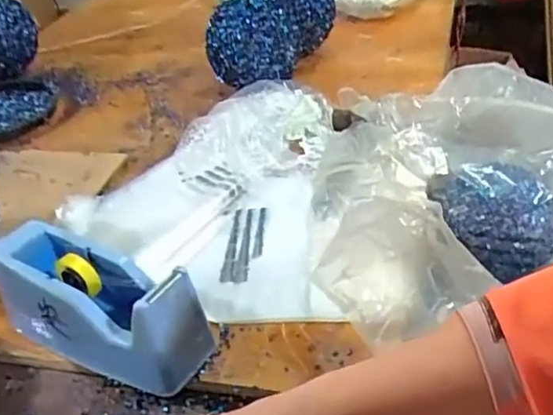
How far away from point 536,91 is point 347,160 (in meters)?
0.256

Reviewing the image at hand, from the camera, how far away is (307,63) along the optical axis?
1.054 metres

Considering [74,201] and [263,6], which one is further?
[263,6]

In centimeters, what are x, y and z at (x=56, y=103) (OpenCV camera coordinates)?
(-35.8, -17.0, 101.2)

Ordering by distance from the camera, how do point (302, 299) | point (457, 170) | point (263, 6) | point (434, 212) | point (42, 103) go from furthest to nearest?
point (42, 103) > point (263, 6) > point (457, 170) > point (302, 299) > point (434, 212)

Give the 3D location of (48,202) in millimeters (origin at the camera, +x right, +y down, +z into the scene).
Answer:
(-296, -7, 805)

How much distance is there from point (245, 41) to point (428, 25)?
1.557 feet

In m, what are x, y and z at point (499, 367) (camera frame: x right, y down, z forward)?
(0.134, 0.096, 0.351)

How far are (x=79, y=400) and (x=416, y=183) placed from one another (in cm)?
38.9

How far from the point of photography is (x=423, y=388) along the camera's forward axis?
1.152 feet

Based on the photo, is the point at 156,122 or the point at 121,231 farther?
the point at 156,122

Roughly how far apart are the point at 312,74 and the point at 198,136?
0.314 metres

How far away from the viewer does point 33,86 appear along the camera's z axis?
1095 millimetres

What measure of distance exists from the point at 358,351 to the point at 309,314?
0.203ft

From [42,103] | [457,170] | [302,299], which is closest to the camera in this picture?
[302,299]

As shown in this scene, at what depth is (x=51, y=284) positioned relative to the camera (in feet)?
1.723

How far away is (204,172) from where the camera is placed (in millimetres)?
795

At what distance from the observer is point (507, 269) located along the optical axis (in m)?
0.651

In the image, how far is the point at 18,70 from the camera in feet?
3.728

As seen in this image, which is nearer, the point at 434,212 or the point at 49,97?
the point at 434,212

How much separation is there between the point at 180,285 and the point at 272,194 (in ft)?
0.860

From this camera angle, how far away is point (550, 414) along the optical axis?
0.355 m

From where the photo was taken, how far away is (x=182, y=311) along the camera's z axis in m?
0.495
